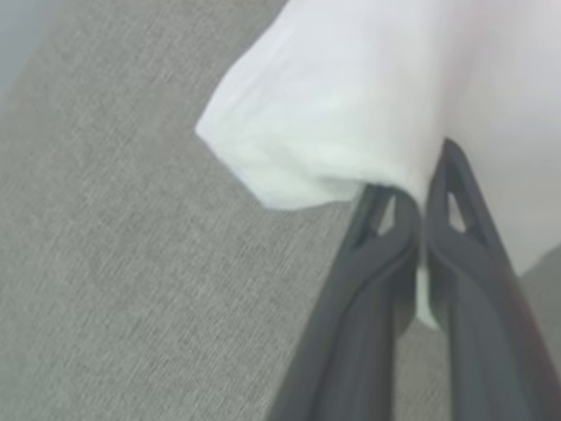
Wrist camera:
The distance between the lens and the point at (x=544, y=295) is 18.7 cm.
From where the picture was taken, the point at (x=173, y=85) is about 27.0 cm away.
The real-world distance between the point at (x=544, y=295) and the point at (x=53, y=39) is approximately 26.8 cm.
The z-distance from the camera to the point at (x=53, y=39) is 32.1 cm.
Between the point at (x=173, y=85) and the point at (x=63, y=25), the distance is 8.7 cm.
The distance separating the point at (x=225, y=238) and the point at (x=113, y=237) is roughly 5.7 cm.
